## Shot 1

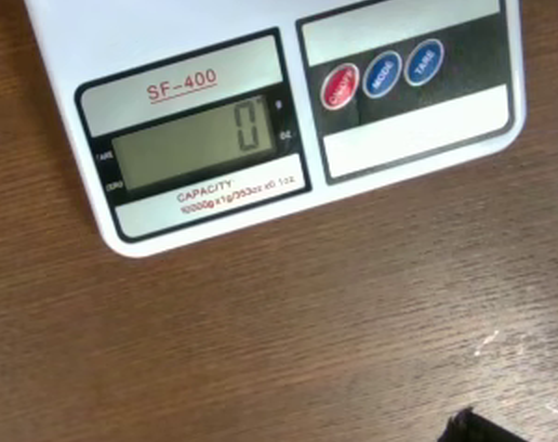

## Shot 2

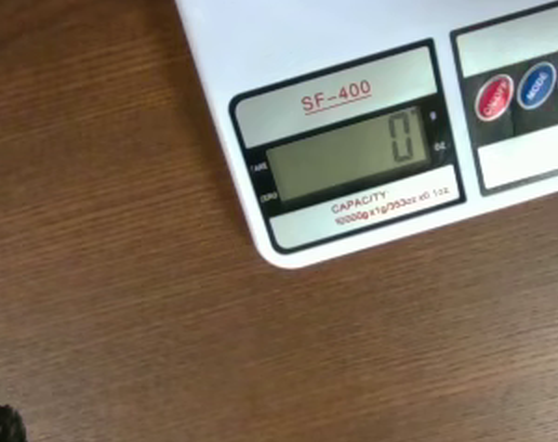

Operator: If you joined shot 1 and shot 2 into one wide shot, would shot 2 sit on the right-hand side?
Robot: No
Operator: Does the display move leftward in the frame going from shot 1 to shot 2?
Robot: No
